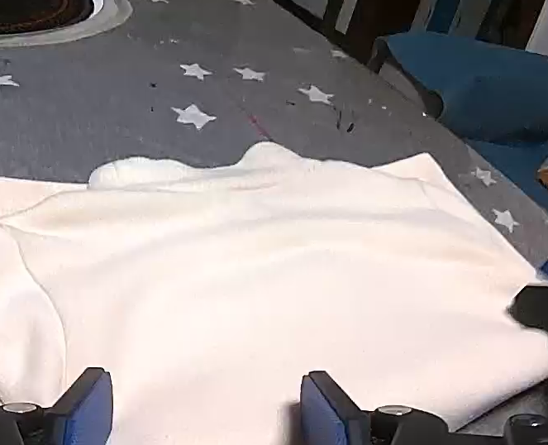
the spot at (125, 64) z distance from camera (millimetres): 392
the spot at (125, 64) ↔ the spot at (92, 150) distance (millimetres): 121
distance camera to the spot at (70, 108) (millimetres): 323
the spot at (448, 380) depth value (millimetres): 200
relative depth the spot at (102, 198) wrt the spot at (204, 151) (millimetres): -105
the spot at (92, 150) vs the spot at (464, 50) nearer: spot at (92, 150)
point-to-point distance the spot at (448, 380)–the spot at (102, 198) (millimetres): 140
